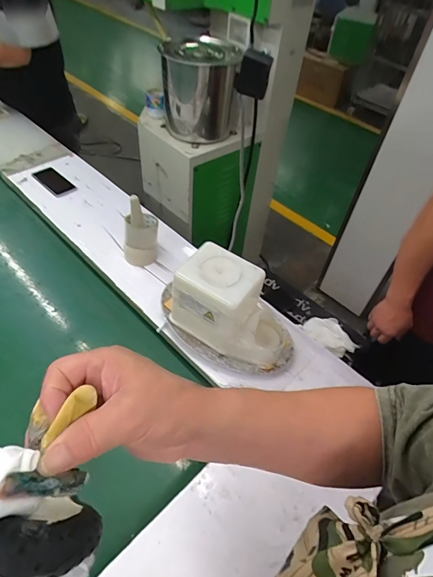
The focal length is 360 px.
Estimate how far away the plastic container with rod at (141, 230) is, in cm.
91.8
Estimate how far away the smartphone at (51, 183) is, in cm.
116.5
